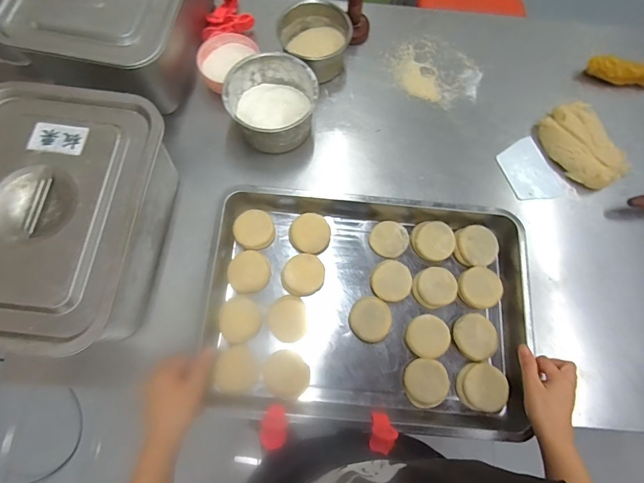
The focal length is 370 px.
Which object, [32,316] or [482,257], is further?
[482,257]

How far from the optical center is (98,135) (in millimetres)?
499

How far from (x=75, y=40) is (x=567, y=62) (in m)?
0.883

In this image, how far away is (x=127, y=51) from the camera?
553mm

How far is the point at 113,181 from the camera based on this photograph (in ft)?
1.567

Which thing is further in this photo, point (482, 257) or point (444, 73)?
point (444, 73)

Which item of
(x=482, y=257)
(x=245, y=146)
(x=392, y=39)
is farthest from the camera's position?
(x=392, y=39)

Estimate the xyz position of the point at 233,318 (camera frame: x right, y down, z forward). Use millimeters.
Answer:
(-135, 117, 561)

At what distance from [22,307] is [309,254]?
0.374m

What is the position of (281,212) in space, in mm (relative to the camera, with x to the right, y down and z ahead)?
(-71, -51, 639)

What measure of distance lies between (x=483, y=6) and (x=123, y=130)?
106.4cm

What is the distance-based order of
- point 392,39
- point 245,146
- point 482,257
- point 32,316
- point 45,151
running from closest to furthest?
point 32,316 → point 45,151 → point 482,257 → point 245,146 → point 392,39

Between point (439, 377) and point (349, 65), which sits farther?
point (349, 65)

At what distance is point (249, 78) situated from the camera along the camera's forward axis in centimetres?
64.6

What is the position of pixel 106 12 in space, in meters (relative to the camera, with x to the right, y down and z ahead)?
(-0.330, -0.351, 0.567)

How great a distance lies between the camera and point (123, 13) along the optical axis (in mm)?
567

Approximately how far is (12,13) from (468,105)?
0.762 meters

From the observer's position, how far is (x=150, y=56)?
0.547 m

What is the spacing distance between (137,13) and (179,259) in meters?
0.386

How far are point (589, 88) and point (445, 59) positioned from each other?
0.290 metres

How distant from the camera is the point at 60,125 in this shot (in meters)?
0.499

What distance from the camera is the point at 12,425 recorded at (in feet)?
4.112

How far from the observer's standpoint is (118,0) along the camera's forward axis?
57.5cm
